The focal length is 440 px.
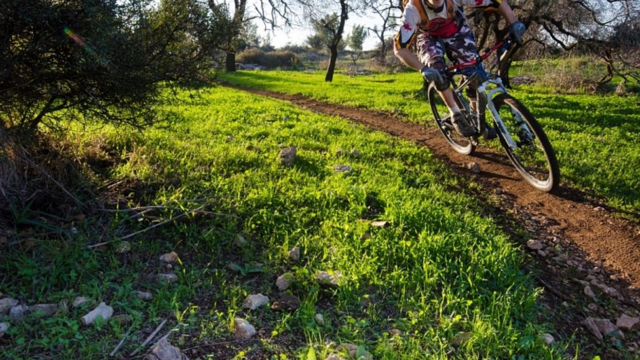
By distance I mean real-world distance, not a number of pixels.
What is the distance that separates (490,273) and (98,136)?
4173mm

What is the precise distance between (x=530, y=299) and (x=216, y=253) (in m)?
2.19

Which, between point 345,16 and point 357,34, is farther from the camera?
point 357,34

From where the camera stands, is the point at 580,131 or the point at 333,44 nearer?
the point at 580,131

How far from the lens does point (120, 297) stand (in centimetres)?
268

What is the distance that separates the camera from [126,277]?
2886mm

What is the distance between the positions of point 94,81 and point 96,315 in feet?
6.48

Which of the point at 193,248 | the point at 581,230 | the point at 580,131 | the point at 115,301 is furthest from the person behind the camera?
the point at 580,131

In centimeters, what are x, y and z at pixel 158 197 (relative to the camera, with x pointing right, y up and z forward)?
(-140, -15, 378)

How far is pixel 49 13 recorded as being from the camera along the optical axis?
2.86 m

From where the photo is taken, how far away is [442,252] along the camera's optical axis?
3388 millimetres

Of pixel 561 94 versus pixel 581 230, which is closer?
pixel 581 230

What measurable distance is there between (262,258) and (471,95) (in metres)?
3.86

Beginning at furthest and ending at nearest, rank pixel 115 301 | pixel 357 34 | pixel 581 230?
1. pixel 357 34
2. pixel 581 230
3. pixel 115 301

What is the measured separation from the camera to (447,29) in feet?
18.4

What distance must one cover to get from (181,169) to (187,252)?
1495mm

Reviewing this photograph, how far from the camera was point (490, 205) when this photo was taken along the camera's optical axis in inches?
187

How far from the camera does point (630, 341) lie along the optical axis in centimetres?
284

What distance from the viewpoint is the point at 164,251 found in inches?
127

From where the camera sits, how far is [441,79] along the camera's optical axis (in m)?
5.16

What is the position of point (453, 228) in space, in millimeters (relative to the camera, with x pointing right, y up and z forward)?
(1131, -410, 3772)

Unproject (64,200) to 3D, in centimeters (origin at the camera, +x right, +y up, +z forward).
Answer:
(-206, -17, 350)

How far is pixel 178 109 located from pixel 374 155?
4266 millimetres
